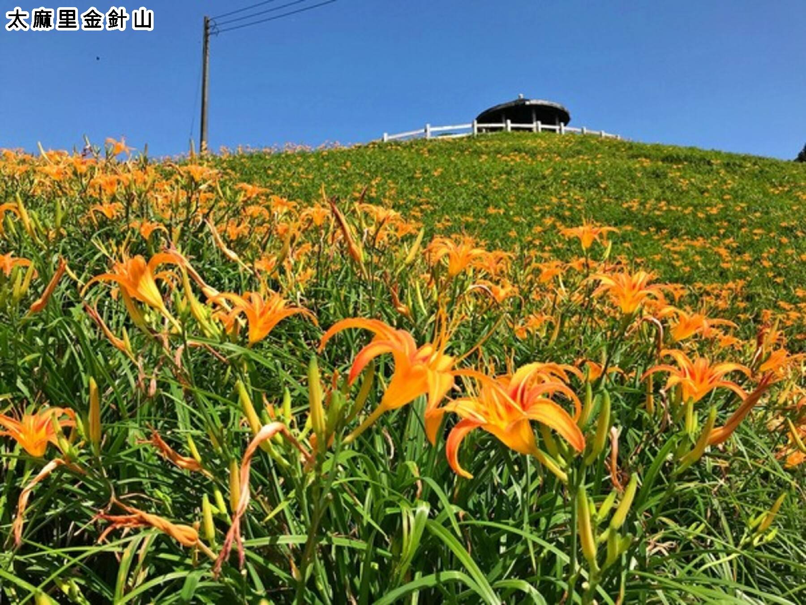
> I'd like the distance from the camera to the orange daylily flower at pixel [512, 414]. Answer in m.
Approximately 0.696 meters.
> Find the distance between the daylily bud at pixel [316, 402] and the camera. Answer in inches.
Close to 27.5 inches.
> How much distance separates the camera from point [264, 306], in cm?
Approximately 74.2 centimeters.
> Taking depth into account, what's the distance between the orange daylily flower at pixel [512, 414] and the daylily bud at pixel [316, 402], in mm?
Around 158 millimeters, point to point.
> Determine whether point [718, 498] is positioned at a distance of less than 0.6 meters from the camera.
Nope
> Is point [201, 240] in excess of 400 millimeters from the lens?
Yep
